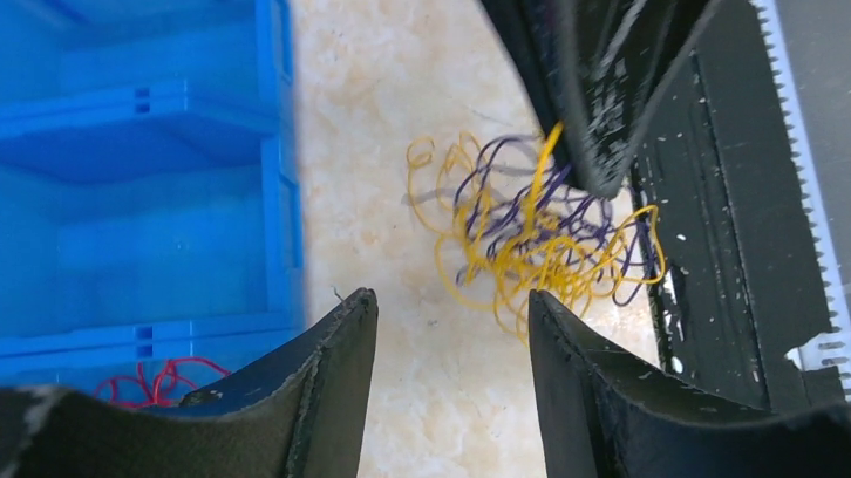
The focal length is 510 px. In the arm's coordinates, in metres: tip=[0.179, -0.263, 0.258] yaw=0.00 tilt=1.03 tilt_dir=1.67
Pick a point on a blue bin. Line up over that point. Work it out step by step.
Blue bin: pixel (123, 218)
Where the gripper would land: (506, 311)
Gap right in the image ≈ -0.324 m
Gap up in the image ≈ 0.079 m
Image right, in the arm's axes = (cos(yaw), sin(yaw)) = (cos(0.00), sin(0.00)) = (1.000, 0.000)
Image up, in the arm's axes = (-sin(yaw), cos(yaw)) = (0.000, 1.000)
Move = gap right × image right + gap up × image up = -0.324 × (1.000, 0.000) + 0.079 × (0.000, 1.000) = (-0.324, 0.079) m
New position = tip + move = (0.179, -0.263) + (-0.324, 0.079) = (-0.145, -0.184) m
Distance to move = √((-0.324)² + 0.079²) = 0.333 m
Lined up to begin with (within 0.02 m)? 0.333 ≥ 0.02, so no
